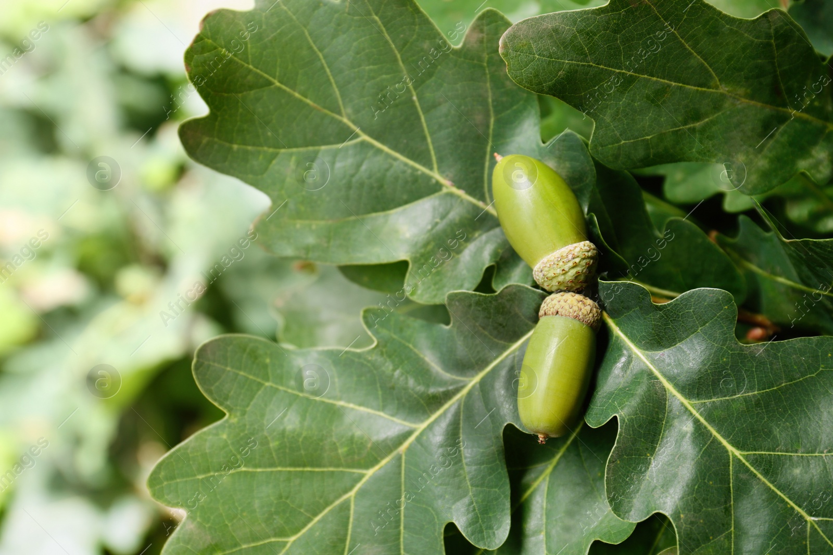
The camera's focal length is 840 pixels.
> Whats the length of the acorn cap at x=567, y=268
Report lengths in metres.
0.014 metres
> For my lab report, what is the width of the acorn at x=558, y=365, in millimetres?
13 millimetres
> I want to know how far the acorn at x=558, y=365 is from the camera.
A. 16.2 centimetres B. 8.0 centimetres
A
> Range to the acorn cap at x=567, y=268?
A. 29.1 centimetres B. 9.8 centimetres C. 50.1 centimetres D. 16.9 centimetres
D
